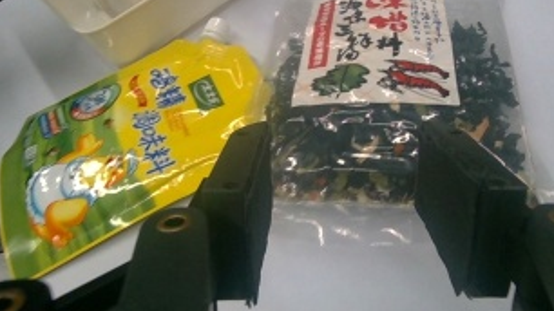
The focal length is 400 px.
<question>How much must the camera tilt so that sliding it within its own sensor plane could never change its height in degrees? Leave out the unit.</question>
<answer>36</answer>
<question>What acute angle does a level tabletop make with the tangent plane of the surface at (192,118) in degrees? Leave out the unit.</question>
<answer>11</answer>
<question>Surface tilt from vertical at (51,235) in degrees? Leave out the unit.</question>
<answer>68</answer>
